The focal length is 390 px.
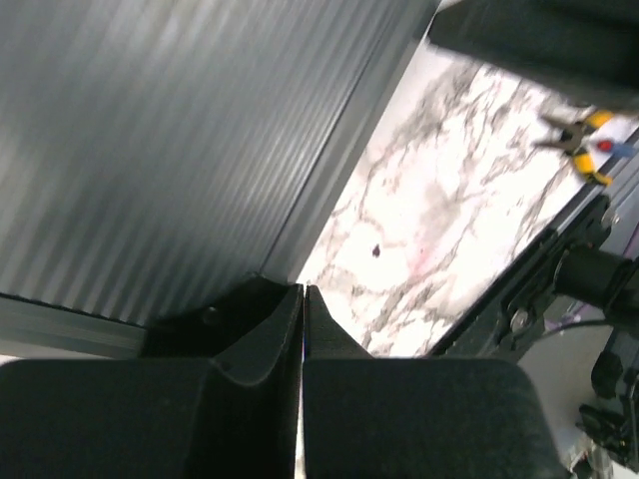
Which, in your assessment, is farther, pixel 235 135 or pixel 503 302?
pixel 503 302

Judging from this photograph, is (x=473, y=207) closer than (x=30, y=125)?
No

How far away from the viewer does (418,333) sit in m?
0.363

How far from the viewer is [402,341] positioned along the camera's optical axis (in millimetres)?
354

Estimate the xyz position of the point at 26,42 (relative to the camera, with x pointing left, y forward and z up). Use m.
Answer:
(0.067, 0.088, 0.046)

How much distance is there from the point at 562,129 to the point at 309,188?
34.9 cm

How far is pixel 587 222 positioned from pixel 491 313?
0.557 feet

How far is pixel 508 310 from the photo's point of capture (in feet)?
1.398

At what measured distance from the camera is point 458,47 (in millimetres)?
148

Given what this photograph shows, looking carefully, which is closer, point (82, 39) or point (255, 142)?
point (82, 39)

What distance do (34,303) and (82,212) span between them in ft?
0.093

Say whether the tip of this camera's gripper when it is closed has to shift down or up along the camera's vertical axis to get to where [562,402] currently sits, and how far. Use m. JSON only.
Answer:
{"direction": "down", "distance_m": 0.229}

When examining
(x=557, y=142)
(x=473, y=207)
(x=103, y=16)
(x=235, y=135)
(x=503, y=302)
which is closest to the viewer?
(x=103, y=16)

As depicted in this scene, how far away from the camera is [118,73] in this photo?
0.327 ft

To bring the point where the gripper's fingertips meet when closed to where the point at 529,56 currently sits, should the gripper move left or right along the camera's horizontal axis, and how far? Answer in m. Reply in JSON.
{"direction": "right", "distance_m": 0.080}

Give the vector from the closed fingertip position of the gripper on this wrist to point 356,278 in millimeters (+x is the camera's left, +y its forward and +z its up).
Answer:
(-33, 150, -8)

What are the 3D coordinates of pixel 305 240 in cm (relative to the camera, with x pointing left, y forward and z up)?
(0.7, 14.6, 0.1)

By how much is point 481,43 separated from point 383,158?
0.444 feet

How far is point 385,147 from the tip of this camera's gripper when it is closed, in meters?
0.160

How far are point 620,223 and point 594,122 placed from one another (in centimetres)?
20.2

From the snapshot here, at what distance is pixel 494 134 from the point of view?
332 millimetres

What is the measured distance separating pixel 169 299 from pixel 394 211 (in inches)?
8.10

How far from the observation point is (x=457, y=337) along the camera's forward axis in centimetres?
40.5

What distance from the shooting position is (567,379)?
58.7cm

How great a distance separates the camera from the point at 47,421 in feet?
0.100

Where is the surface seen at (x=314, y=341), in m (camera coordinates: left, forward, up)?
(0.002, 0.091, -0.023)

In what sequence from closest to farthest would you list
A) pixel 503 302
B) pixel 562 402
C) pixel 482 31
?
pixel 482 31 < pixel 503 302 < pixel 562 402
